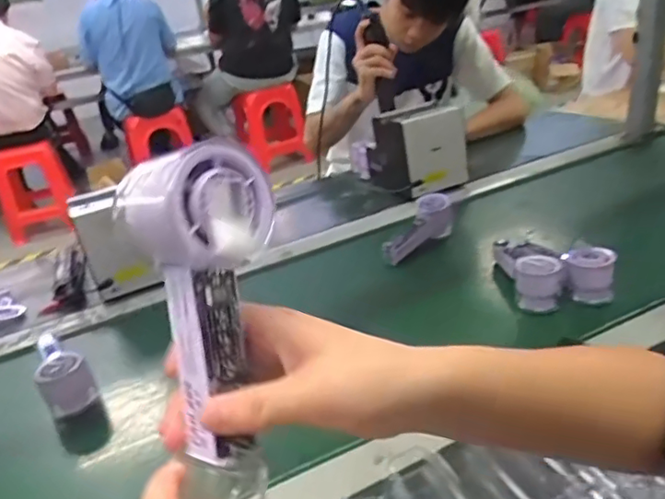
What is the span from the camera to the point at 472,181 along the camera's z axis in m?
1.127

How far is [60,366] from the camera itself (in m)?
0.690

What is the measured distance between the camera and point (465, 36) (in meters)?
1.377

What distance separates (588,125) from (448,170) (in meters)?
0.427

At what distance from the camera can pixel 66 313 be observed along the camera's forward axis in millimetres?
889

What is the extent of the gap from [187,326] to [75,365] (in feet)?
1.625

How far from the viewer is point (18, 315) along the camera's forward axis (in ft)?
3.007

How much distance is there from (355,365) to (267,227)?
7.8 cm

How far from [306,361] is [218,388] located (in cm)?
4.3

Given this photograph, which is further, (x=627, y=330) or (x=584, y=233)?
(x=584, y=233)

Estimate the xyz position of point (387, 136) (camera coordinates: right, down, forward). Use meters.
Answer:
(0.103, -0.212, 1.100)

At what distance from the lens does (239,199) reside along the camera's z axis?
0.271m

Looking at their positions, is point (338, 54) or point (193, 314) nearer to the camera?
point (193, 314)

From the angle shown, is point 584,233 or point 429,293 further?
point 584,233

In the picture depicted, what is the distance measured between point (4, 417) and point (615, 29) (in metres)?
1.822

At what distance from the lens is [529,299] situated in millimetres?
755

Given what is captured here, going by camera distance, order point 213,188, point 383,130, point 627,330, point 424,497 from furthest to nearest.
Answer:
1. point 383,130
2. point 627,330
3. point 424,497
4. point 213,188

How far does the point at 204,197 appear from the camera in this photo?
0.256 m

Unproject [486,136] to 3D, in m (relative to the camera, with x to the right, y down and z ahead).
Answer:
(0.372, -0.272, 1.410)

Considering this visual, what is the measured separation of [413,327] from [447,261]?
143 mm

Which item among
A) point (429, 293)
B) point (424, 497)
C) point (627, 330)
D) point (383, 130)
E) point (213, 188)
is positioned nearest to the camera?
point (213, 188)

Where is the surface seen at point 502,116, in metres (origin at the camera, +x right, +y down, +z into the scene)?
(0.411, -0.322, 1.416)

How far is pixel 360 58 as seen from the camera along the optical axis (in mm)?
1170
